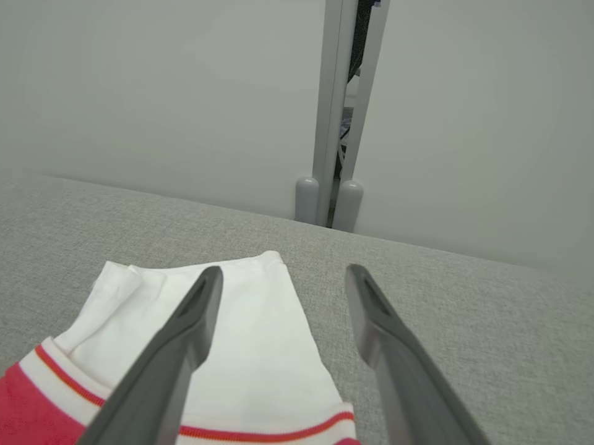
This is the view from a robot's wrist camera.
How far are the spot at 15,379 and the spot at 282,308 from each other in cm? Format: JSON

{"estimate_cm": 14.4}

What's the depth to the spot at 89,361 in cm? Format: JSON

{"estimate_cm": 15.2}

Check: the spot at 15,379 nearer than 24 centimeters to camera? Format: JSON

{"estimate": true}

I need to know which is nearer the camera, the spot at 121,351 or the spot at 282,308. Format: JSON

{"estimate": "spot at 121,351"}

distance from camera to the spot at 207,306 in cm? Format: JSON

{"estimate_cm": 8.5}

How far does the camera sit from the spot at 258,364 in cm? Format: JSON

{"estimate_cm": 16.7}

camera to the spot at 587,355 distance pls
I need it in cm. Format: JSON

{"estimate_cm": 20.7}

